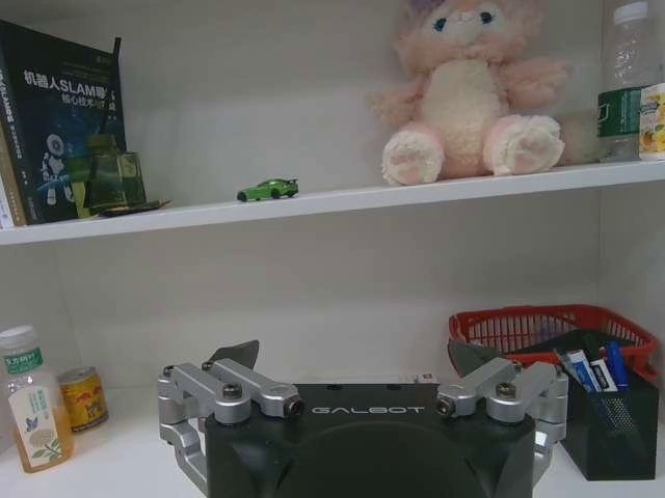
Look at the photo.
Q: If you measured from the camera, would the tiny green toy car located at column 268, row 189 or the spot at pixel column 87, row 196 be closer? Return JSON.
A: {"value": "tiny green toy car located at column 268, row 189"}
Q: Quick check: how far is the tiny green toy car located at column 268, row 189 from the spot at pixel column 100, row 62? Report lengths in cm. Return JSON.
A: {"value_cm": 39.6}
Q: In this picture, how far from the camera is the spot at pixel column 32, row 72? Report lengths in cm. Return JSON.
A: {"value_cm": 54.6}
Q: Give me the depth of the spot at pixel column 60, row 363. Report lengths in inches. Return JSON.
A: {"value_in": 29.8}
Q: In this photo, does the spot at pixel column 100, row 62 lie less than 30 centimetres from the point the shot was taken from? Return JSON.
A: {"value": false}
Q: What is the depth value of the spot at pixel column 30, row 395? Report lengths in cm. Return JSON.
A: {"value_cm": 55.9}
